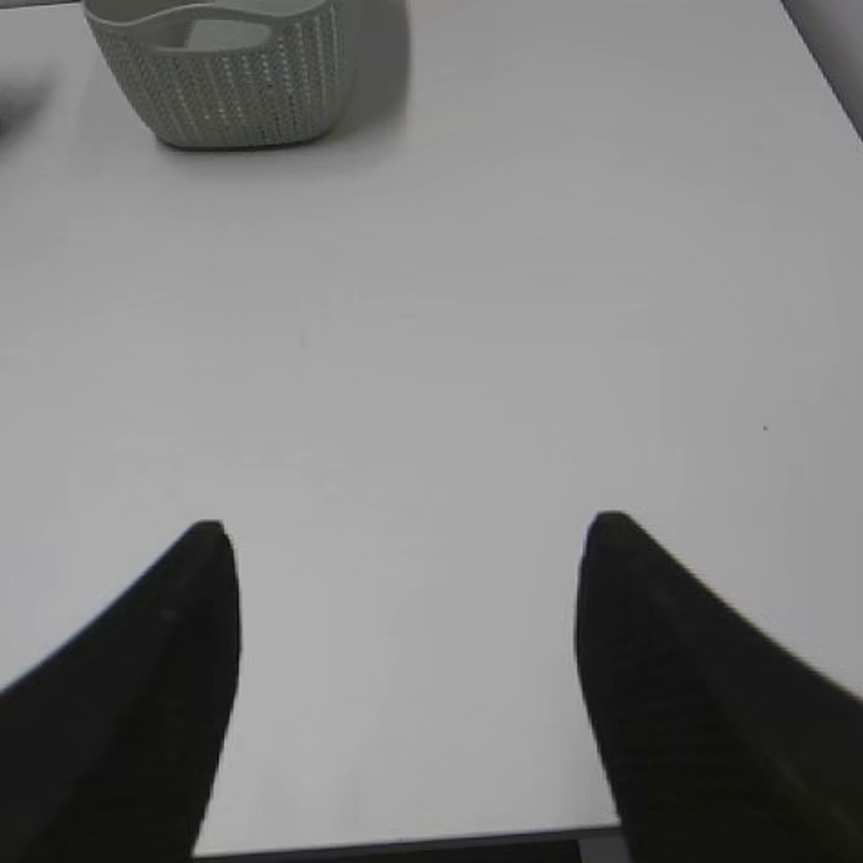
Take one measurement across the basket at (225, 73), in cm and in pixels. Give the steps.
Real span ≈ 13.3 cm
Opposite edges: (114, 74), (353, 74)
Span in the image = 353 - 114 = 239 px
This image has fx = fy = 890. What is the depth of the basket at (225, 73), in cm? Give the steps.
Depth = focal length · real span / span in the image = 890 · 13.3 / 239 = 49.5 cm
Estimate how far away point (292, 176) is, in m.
0.521
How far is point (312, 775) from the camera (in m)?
0.318
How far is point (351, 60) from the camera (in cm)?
52.0
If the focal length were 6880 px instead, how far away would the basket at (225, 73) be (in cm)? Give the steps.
Depth = focal length · real span / span in the image = 6880 · 13.3 / 239 = 382.9 cm
